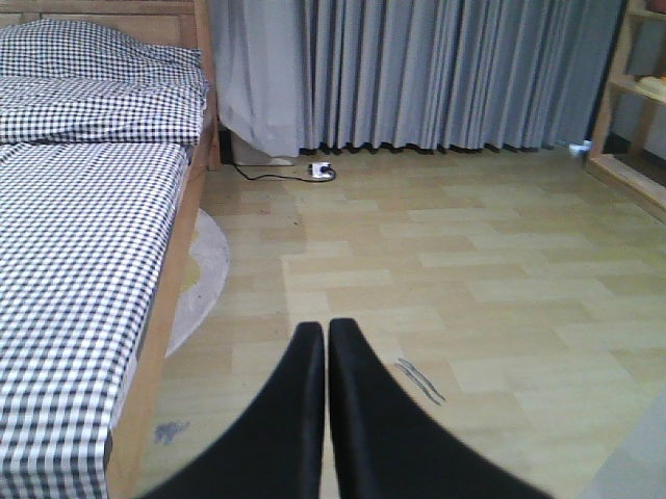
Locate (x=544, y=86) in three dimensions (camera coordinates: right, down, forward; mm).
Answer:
(1226, -780, 2871)

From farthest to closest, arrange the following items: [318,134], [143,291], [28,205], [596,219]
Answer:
1. [318,134]
2. [596,219]
3. [28,205]
4. [143,291]

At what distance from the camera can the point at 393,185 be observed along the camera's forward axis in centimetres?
256.1

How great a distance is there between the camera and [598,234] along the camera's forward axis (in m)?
2.178

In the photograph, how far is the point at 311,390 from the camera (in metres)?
0.087

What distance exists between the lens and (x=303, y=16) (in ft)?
8.350

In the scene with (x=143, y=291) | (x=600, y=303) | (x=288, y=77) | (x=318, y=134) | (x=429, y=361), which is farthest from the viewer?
(x=318, y=134)

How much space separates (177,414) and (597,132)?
2.528 m

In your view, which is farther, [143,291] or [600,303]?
[600,303]

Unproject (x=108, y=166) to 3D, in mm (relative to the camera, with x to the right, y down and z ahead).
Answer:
(-528, -152, 1287)

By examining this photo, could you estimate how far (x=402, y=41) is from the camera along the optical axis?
2.717 metres

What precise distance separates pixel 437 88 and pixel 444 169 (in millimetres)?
440

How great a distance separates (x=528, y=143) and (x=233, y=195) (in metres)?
1.820

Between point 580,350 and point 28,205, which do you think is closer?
point 28,205

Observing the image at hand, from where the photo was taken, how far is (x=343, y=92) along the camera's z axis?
8.978 ft

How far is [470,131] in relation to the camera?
9.596ft

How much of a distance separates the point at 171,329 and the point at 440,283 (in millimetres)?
948

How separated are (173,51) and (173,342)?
3.924 feet

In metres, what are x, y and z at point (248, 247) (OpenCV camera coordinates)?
(-0.284, 0.077, 1.985)

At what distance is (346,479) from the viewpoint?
3.37 inches

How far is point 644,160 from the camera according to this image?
2752 millimetres

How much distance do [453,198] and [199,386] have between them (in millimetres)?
1618
